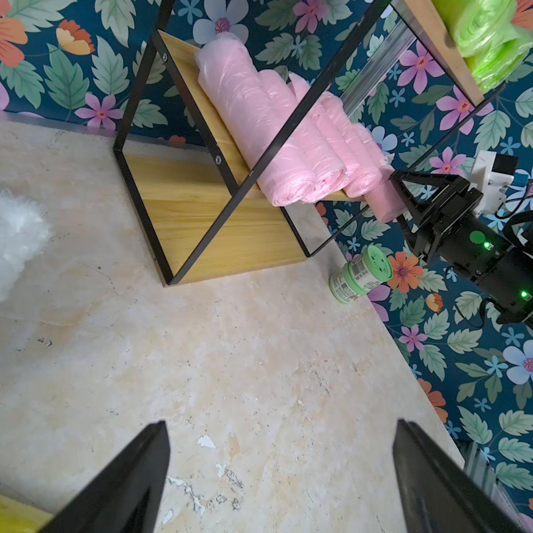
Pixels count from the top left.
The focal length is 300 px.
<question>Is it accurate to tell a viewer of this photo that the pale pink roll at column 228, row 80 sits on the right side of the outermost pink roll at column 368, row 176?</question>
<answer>No.</answer>
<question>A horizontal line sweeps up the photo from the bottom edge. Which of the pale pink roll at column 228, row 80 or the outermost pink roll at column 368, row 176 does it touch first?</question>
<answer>The outermost pink roll.</answer>
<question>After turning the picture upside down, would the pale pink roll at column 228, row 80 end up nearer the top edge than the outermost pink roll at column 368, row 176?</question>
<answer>No.</answer>
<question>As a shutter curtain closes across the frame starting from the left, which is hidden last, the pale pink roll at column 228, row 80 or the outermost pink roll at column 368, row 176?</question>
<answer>The outermost pink roll.</answer>
